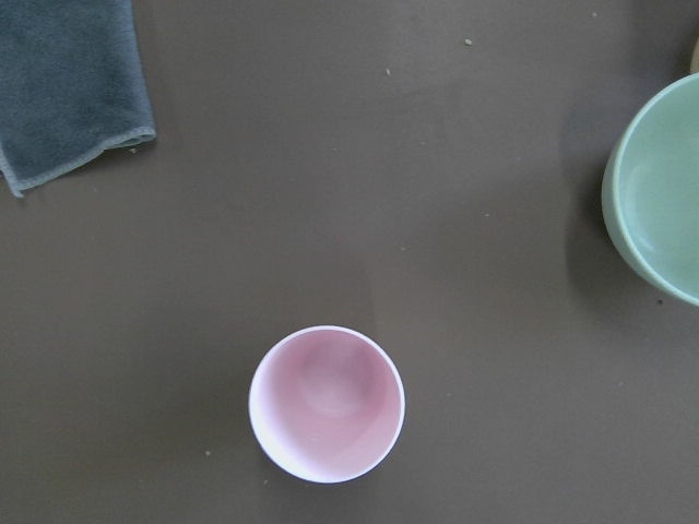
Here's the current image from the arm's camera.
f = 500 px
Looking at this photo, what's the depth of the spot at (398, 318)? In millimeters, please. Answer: 333
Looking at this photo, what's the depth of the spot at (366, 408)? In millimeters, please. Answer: 323
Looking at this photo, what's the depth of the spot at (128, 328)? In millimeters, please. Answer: 339
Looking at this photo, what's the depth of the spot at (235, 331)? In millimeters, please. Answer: 337
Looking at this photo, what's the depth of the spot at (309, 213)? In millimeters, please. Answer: 338
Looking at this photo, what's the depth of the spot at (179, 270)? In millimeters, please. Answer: 340
